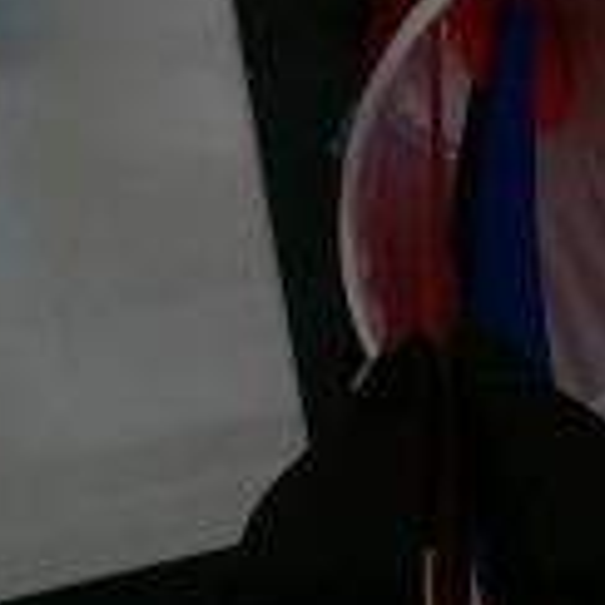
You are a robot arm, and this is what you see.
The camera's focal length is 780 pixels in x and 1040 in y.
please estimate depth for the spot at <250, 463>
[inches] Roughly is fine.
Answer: ~14 in
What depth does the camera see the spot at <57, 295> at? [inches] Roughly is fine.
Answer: ~12 in
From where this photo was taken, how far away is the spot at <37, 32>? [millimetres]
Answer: ~270 mm
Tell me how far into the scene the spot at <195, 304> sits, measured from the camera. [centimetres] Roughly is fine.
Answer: ~31 cm
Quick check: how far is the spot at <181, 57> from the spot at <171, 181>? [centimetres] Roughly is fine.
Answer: ~4 cm
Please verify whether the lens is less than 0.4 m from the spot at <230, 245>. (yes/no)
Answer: yes
